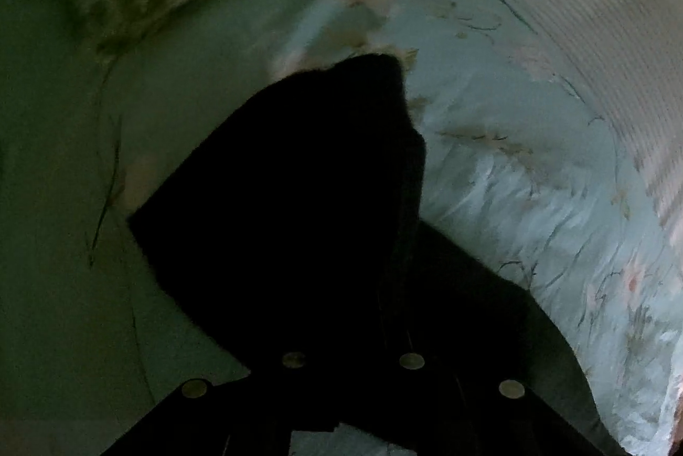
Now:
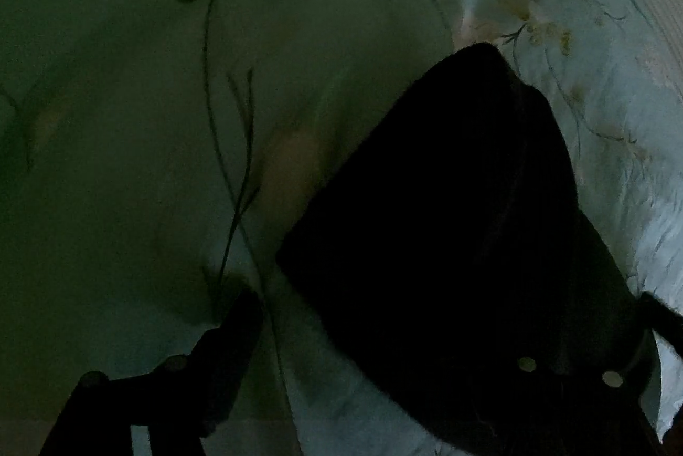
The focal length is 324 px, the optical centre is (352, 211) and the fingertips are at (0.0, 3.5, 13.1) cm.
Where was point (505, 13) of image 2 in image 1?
[335, 46]
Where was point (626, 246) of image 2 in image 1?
[494, 235]
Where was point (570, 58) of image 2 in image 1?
[414, 73]
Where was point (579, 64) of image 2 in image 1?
[425, 77]
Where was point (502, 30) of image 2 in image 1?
[325, 61]
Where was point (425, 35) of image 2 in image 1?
[243, 78]
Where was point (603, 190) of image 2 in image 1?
[447, 185]
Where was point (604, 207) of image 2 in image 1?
[449, 201]
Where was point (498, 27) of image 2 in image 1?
[322, 59]
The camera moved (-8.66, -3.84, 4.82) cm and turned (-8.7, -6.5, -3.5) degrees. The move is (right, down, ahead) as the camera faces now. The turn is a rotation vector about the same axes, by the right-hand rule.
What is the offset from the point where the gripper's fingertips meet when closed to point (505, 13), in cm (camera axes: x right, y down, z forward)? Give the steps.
Same point in image 1: (335, 46)
Lens distortion: too large to triangulate
Depth ≈ 17.9 cm
Right of the camera ≈ 10.8 cm
Down from the camera ≈ -14.0 cm
From the fingertips = (right, down, depth) − fingertips = (10.8, -14.0, 17.9) − (0.0, 3.5, 13.1) = (10.8, -17.5, 4.8) cm
Between the fingers? no
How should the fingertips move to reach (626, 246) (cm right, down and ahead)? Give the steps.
Same point in image 1: (494, 235)
Lens distortion: too large to triangulate
Depth ≈ 21.2 cm
Right of the camera ≈ 24.7 cm
Down from the camera ≈ 3.1 cm
From the fingertips = (right, down, depth) − fingertips = (24.7, 3.1, 21.2) − (0.0, 3.5, 13.1) = (24.7, -0.4, 8.1) cm
Between the fingers? no
